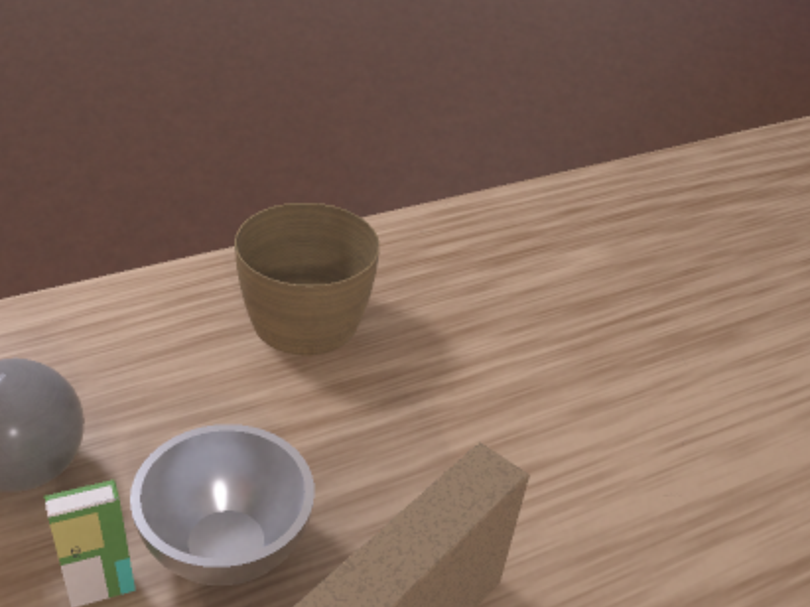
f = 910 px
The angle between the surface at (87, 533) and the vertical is 0 degrees.
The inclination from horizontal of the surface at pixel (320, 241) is 82 degrees.
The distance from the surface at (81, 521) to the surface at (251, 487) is 0.10 m.
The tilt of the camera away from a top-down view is 52 degrees.
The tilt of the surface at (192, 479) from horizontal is 59 degrees.
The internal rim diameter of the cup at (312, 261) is 0.08 m.
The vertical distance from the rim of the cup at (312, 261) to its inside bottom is 0.05 m.
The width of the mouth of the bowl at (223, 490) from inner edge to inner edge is 0.08 m.
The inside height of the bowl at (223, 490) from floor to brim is 0.04 m.
